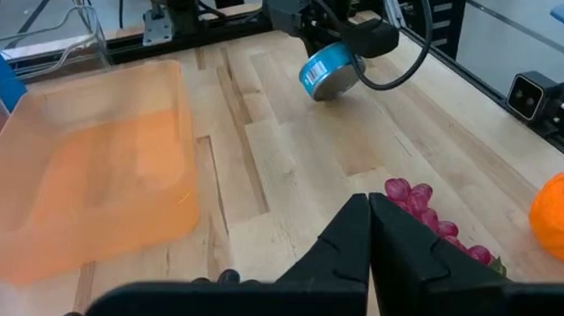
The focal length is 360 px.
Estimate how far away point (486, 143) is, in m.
0.413
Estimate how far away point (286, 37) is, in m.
0.672
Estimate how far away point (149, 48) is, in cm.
63.4
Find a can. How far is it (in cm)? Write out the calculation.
Position in the image: (326, 77)
Endpoints: (305, 87), (351, 59)
Size in pixels = √((351 - 305)² + (87 - 59)²) = 54 px
True size ≈ 6.8 cm
Depth = focal length × true size / size in pixels = 360 × 6.8 / 54 = 45.3 cm
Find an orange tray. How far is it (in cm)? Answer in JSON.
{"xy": [87, 182], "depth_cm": 40.6}
